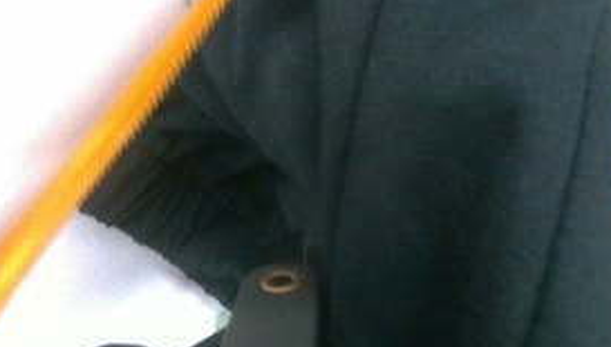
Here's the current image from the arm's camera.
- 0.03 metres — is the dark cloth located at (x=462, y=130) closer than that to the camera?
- No.
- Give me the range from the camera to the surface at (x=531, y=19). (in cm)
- 5.8 centimetres.
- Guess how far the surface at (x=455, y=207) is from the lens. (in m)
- 0.061 metres.
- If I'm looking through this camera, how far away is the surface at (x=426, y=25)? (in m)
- 0.061 metres.
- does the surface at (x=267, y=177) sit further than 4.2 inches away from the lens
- Yes.
